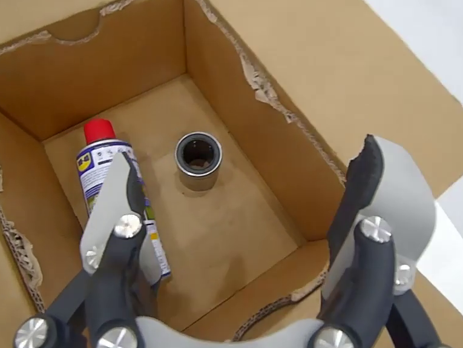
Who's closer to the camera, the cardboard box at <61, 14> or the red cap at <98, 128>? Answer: The cardboard box
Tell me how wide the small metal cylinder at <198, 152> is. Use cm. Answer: Roughly 4.9 cm
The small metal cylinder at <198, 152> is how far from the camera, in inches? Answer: Roughly 14.0 in
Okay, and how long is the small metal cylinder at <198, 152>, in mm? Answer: Roughly 72 mm
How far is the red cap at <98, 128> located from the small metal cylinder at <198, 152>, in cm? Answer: Roughly 11.8 cm
